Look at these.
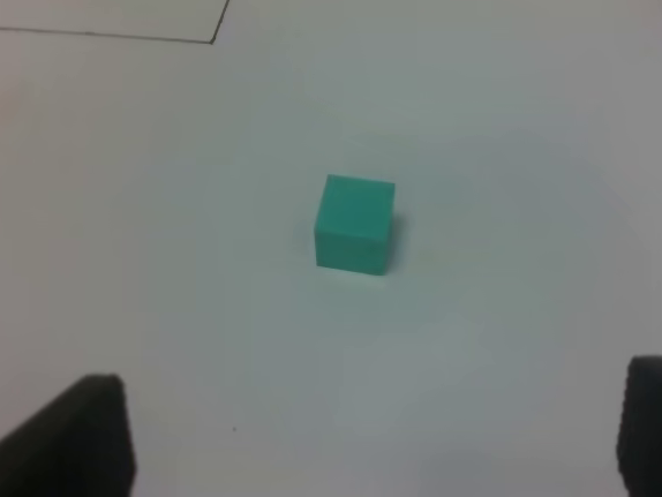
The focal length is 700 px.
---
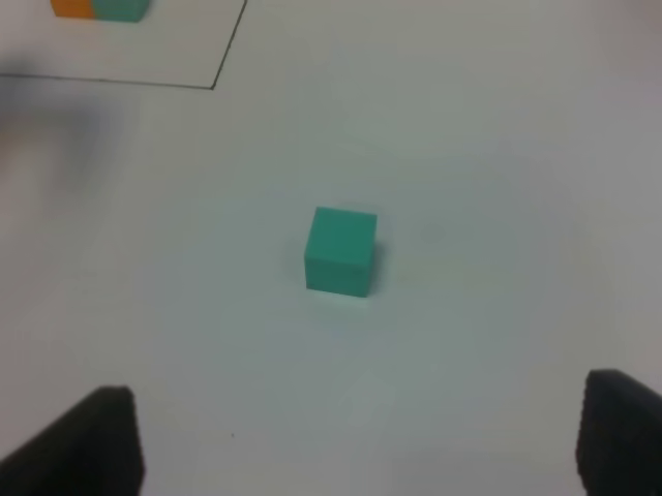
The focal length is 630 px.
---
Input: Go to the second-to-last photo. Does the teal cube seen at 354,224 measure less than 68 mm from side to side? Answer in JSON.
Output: {"answer": true}
